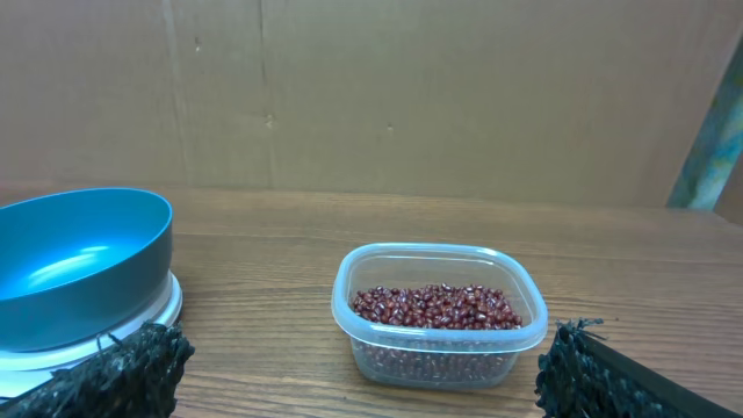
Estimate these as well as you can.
If this photo were printed and then turned round through a full circle, which side would the blue bowl at <86, 238> be on, left or right?
Answer:
left
Ignoring the half of the frame that the part of the scale at <27, 367> is in, which half remains to look at, left or right?
Answer:
right
To grab the blue bowl at <86, 238>, should the gripper move toward the right or left side of the image?
Answer:
left
